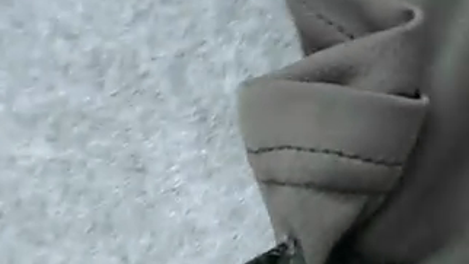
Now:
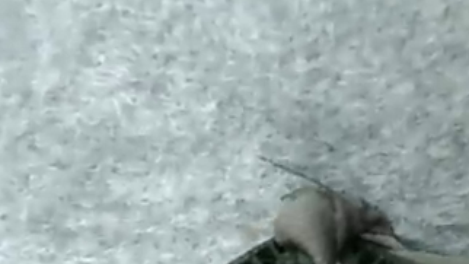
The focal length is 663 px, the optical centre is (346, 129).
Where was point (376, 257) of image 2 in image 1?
on the gripper
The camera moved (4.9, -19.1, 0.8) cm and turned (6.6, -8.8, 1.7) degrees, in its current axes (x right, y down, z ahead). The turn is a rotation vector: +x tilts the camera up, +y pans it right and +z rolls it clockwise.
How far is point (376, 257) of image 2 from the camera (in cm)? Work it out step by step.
Same point in image 1: it moves with the camera, so can't triangulate
Depth: about 11.3 cm
